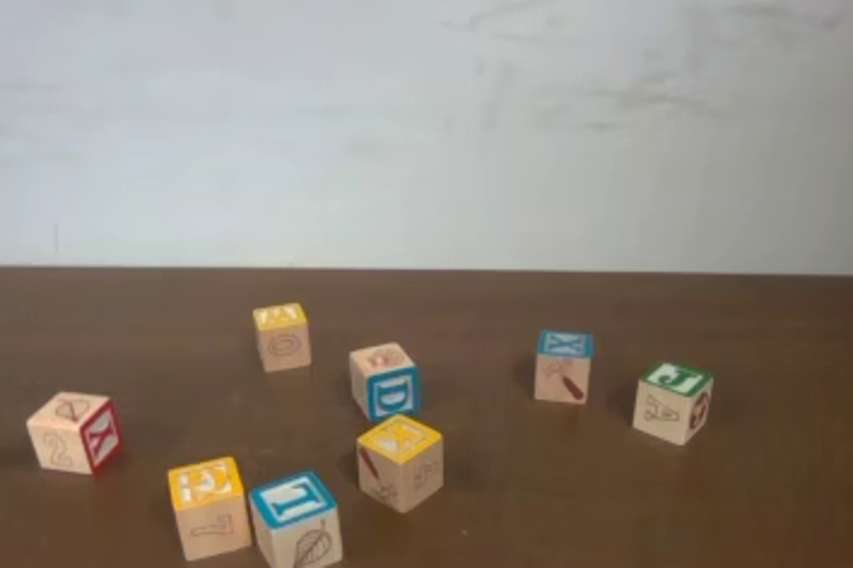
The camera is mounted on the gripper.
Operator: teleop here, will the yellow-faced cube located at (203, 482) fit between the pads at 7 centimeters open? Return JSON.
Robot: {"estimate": true}
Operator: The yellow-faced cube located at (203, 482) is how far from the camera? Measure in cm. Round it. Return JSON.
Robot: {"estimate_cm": 35}
